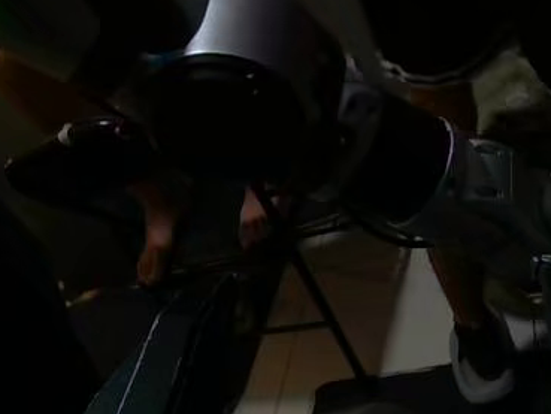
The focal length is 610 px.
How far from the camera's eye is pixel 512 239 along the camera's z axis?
28.8 centimetres

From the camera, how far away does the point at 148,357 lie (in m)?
0.08

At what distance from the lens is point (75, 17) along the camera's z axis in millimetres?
221

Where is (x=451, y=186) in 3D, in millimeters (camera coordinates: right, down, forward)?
(82, -10, 273)

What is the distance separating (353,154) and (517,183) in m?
0.09

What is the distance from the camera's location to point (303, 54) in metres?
0.24

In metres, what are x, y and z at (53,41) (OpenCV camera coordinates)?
(-0.079, -0.060, 0.224)

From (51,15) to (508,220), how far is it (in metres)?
0.21

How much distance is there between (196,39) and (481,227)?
159mm

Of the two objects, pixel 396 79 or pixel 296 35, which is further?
pixel 396 79

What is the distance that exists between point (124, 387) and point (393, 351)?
1.17 metres

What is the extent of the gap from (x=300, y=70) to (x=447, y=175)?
89 mm

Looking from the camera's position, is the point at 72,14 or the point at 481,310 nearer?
the point at 72,14

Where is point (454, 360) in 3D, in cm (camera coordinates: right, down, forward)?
(28.3, 24.2, 92.8)

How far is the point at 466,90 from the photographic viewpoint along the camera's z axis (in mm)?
775

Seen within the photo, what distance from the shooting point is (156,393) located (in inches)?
3.07

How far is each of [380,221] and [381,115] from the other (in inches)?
2.11

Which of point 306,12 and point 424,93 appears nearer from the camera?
point 306,12

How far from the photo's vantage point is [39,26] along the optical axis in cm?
22.1

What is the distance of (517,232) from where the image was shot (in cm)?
28.6

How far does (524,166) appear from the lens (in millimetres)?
293
